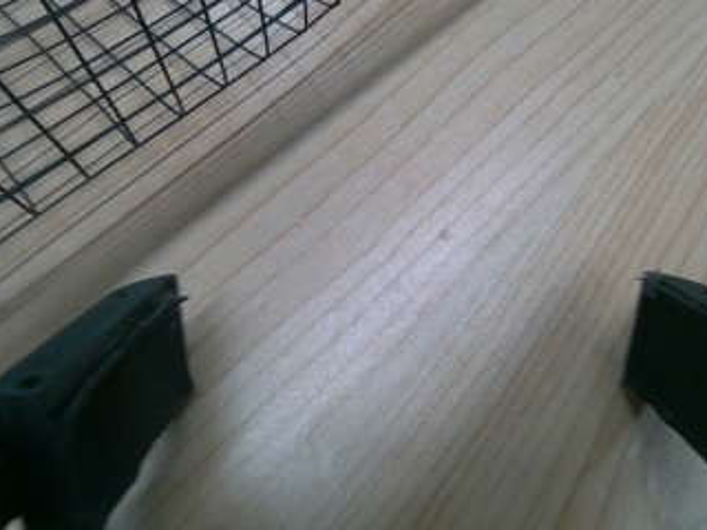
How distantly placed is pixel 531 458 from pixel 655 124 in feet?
0.288

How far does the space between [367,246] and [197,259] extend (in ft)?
0.124

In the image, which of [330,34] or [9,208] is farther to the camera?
[330,34]

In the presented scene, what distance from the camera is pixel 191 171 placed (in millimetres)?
115

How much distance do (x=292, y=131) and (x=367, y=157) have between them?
0.020 meters

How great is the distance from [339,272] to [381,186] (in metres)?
0.024

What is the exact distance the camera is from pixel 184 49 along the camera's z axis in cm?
12.9

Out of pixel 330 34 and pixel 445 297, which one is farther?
pixel 330 34

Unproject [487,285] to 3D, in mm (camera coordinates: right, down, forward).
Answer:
(28, 4, 102)

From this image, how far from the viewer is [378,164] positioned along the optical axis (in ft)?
0.377

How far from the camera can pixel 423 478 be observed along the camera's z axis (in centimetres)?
8.8

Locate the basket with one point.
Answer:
[29, 100]

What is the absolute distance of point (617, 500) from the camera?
8.6cm

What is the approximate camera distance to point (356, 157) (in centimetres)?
11.5

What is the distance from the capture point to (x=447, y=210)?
110 millimetres

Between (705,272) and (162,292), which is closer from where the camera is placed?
(162,292)

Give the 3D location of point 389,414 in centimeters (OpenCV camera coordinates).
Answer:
(0.7, 2.9, 9.2)

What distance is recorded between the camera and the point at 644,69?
125 mm
